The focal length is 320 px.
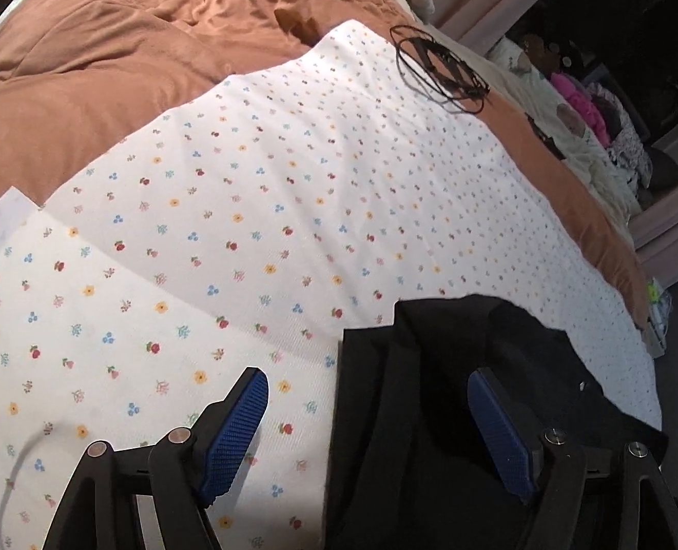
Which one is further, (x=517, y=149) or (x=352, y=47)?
(x=517, y=149)

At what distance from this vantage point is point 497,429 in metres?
0.08

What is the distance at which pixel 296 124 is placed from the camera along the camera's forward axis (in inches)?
12.24

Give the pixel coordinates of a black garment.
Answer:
(466, 392)

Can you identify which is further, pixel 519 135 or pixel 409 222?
pixel 519 135

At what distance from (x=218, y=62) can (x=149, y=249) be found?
25.9cm

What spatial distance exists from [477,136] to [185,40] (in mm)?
483

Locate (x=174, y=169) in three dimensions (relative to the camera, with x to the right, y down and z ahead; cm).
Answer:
(-13.1, -8.3, 21.5)

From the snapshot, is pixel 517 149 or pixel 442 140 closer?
pixel 442 140

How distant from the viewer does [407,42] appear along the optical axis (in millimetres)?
457

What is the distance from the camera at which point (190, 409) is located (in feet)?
0.48

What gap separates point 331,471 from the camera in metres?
0.16

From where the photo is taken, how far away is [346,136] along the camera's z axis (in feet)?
1.11

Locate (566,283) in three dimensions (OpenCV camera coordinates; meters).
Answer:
(0.404, 0.013, 0.457)

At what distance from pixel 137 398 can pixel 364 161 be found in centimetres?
30.9

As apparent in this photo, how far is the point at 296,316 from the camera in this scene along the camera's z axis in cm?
20.8

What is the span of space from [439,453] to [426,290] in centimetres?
14.9

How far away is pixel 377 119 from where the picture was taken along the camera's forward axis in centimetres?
39.3
